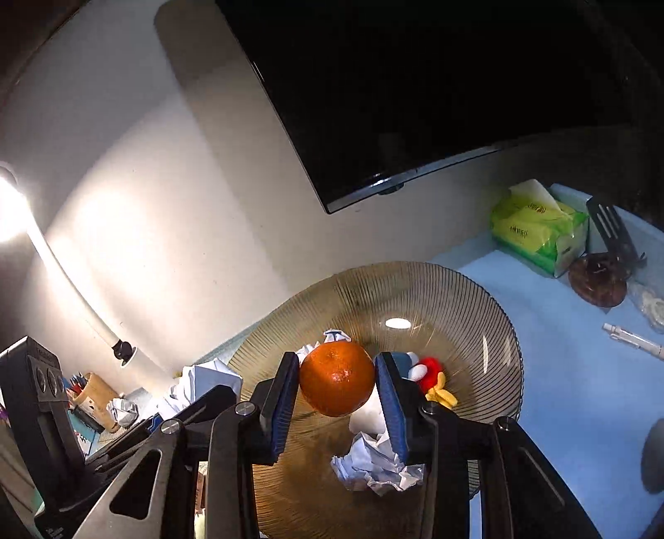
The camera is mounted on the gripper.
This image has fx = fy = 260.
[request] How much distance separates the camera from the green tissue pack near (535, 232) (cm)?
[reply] 24.0 cm.
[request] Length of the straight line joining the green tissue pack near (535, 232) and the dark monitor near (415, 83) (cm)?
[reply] 22.6 cm.
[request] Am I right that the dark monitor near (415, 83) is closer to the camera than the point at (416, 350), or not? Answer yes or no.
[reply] Yes.
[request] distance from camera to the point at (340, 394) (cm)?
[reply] 10.6 cm.
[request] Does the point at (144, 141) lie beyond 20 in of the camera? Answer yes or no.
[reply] No.
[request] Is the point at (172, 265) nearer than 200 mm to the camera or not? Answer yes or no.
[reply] No.
